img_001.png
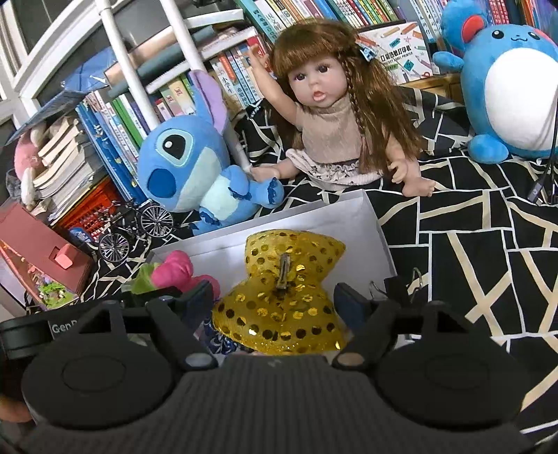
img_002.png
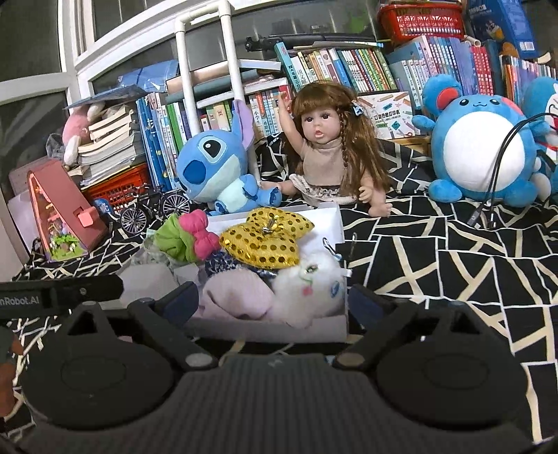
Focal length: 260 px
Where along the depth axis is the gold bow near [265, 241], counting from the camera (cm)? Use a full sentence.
From the viewpoint of this photo, the gold bow near [265, 241] is 25.2cm away.
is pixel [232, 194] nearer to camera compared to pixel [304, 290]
No.
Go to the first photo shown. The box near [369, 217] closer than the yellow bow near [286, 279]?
No.
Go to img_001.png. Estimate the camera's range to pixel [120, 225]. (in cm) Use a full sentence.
The distance from the camera to pixel [120, 225] is 43.1cm.
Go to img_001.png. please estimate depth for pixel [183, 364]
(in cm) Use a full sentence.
Relative to the camera, pixel [183, 364] sits at a depth of 5.9cm.
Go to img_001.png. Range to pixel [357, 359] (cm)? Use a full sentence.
Pixel [357, 359] has a depth from the camera of 6.1cm.
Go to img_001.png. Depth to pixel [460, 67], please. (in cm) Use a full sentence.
Pixel [460, 67] has a depth from the camera of 23.7cm.
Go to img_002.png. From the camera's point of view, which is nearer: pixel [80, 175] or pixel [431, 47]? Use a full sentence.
Of the two, pixel [80, 175] and pixel [431, 47], the one nearest the camera is pixel [431, 47].
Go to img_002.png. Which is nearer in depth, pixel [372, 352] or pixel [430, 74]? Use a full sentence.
Comparing how far pixel [372, 352] and pixel [430, 74] are from the camera, the nearer is pixel [372, 352].
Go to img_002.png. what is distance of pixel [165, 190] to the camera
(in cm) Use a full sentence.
Pixel [165, 190] has a depth from the camera of 57.1cm.
